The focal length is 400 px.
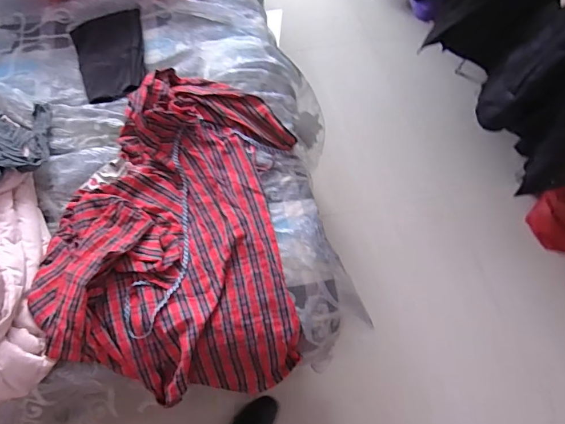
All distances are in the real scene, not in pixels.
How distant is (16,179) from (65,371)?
0.386 m

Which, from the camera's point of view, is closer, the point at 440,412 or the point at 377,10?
the point at 440,412

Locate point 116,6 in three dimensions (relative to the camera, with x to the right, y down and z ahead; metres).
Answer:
(-0.450, -0.557, 1.018)

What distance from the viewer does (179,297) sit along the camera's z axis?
0.704m

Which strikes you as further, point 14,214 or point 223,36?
point 223,36

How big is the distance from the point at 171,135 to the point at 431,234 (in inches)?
37.89

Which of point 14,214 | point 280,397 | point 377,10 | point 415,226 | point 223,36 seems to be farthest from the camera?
point 377,10

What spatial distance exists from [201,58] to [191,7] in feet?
0.671

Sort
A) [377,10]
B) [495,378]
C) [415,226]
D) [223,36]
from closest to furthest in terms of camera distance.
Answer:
1. [223,36]
2. [495,378]
3. [415,226]
4. [377,10]

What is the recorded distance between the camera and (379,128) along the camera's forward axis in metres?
1.542

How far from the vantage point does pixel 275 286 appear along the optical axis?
725 mm

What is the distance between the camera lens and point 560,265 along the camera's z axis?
142.9 cm

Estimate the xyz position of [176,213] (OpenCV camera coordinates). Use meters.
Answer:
(-0.215, 0.003, 0.782)

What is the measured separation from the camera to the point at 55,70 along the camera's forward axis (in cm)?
97.1

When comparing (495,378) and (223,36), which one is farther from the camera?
(495,378)

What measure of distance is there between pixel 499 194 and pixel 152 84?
3.829 feet

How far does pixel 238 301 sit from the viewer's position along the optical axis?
2.334 ft

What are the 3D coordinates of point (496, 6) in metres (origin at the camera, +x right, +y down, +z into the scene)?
(0.533, -0.520, 1.084)

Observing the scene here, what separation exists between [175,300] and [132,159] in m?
0.318

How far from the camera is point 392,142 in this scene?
1.511 meters

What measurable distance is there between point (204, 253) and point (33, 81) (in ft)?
2.184

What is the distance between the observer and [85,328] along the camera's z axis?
24.57 inches

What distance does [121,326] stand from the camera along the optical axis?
0.669 m
